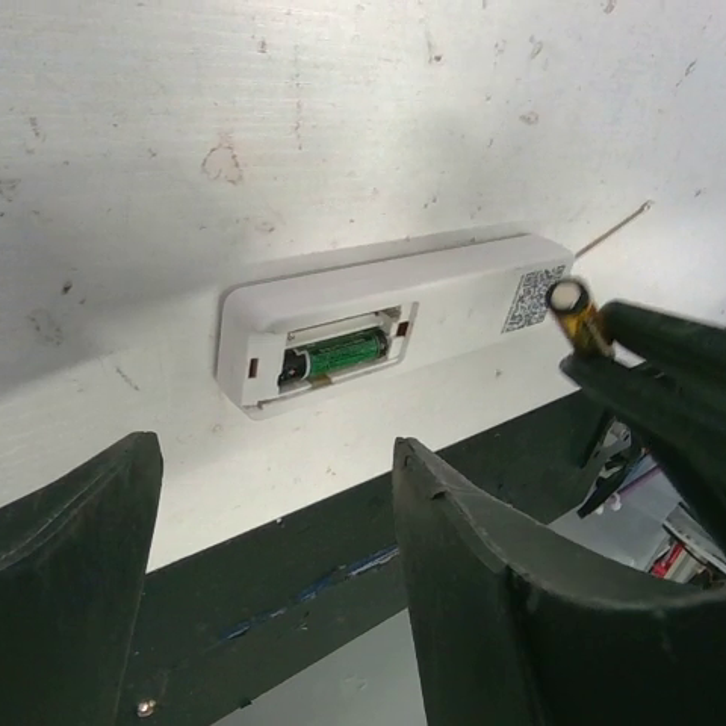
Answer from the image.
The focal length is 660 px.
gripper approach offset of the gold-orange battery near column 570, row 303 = 3cm
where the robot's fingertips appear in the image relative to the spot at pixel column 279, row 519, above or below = above
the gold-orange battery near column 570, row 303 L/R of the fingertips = right
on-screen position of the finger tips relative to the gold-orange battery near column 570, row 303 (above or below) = below
